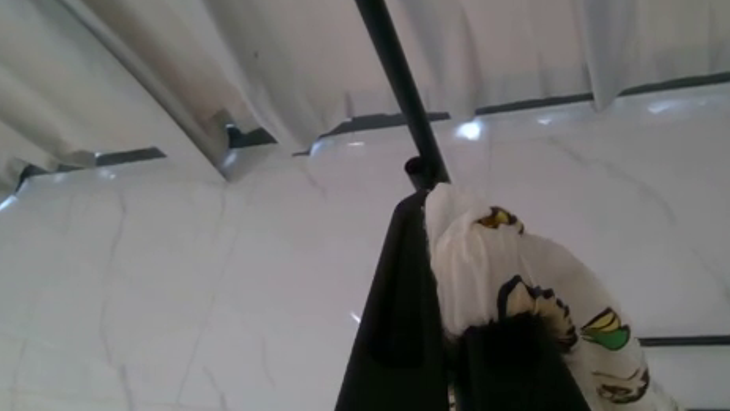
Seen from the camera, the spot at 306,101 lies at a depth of 1.63 m.
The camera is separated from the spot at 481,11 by 1.28 m.
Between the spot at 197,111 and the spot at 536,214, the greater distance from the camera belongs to the spot at 197,111.
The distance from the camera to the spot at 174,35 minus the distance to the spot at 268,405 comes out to 0.23 m.
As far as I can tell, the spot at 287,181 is 1.68 m from the camera.
